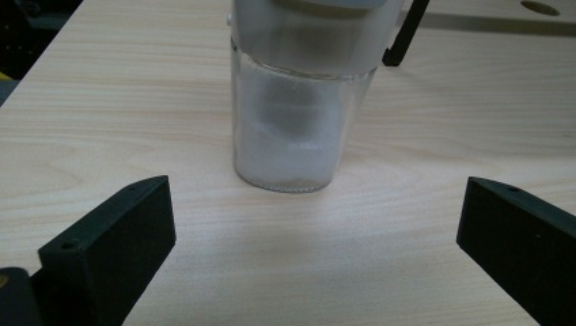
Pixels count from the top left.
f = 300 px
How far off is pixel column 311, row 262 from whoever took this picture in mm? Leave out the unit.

167

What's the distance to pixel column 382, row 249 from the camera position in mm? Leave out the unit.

177

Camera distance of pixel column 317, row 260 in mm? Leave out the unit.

168

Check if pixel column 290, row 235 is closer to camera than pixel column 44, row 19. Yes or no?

Yes

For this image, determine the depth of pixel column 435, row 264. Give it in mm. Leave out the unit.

174

